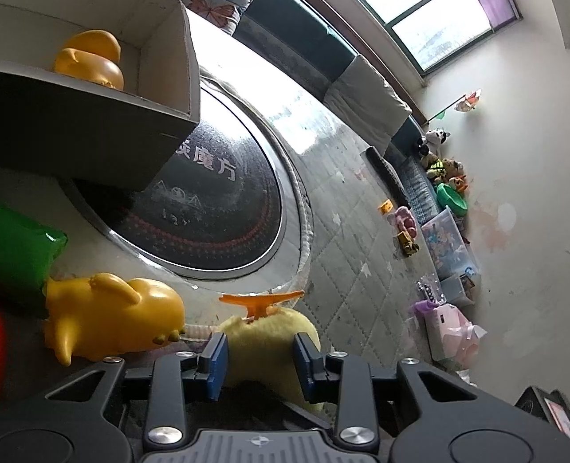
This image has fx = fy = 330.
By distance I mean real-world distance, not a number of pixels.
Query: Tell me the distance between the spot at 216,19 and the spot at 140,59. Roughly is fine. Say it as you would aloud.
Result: one hundred twenty-nine centimetres
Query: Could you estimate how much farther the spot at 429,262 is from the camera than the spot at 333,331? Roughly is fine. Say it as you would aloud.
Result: thirty-eight centimetres
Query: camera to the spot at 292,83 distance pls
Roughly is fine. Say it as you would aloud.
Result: fifty-nine centimetres
